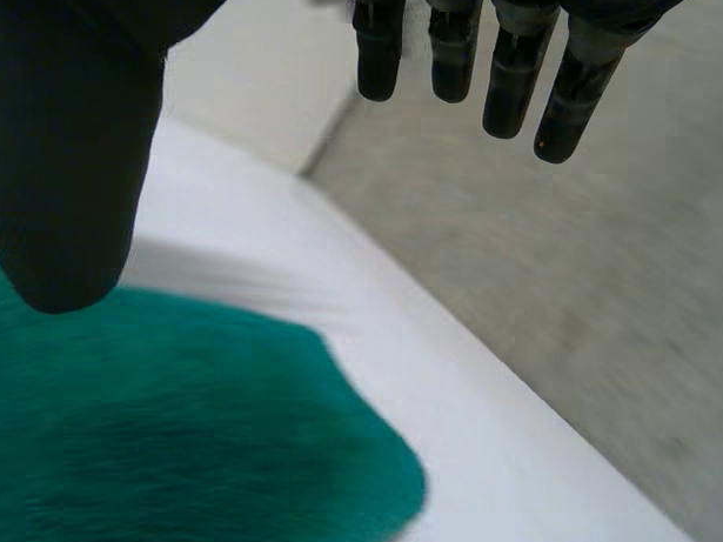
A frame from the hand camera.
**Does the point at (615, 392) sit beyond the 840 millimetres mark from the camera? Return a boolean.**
false

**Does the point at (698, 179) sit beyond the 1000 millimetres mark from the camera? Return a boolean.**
false

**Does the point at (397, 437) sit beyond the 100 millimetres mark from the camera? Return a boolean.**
true

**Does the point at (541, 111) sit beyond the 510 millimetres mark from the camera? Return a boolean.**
true

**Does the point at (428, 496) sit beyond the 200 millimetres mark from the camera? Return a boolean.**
true

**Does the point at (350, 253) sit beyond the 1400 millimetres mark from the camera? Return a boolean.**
false

